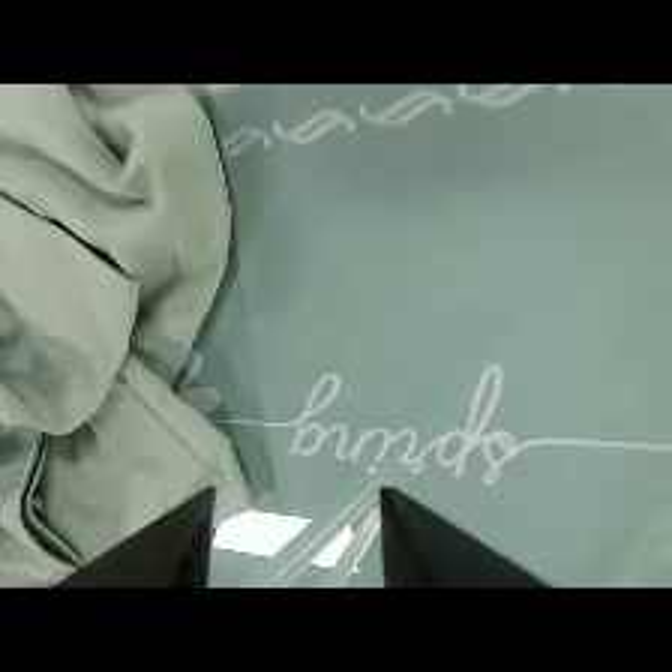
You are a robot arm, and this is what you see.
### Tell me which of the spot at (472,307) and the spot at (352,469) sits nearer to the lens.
The spot at (472,307).

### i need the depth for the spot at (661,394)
Approximately 219 millimeters.

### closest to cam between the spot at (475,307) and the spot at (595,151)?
The spot at (595,151).

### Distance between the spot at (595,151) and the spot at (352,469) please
Approximately 148 millimeters.

